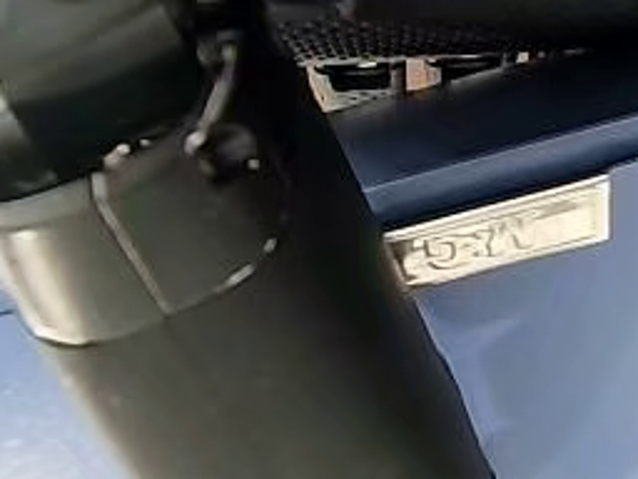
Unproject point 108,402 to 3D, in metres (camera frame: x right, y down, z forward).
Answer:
(-0.016, 0.013, 0.060)

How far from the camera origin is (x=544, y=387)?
0.108 meters

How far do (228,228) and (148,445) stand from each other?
2.0 centimetres

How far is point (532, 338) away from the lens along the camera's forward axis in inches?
4.04

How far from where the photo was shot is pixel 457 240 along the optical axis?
95mm

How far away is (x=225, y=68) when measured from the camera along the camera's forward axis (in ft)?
0.179

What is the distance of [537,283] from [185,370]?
0.056 meters

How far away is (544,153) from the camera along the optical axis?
91mm

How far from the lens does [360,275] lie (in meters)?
0.062

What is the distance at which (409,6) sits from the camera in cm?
6.3

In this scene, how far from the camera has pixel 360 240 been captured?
0.205 ft

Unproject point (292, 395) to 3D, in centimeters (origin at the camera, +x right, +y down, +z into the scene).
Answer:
(-0.2, 1.2, 6.0)

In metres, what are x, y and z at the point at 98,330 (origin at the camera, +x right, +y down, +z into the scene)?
(-0.016, 0.007, 0.056)

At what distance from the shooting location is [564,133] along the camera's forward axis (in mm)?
90

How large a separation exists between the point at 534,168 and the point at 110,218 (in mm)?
57

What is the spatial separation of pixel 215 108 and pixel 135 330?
0.017 m
